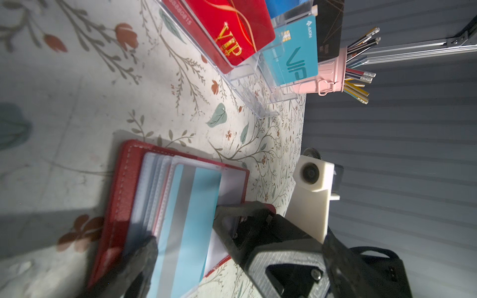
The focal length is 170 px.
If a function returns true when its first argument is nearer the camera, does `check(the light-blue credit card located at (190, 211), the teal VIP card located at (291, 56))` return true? yes
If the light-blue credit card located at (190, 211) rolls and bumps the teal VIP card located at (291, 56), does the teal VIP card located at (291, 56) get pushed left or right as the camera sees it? right
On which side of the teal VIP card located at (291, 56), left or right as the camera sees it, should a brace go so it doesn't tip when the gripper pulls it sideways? left
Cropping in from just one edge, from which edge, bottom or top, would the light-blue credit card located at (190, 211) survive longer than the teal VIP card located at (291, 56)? top
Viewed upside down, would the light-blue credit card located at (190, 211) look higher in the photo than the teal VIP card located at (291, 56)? yes
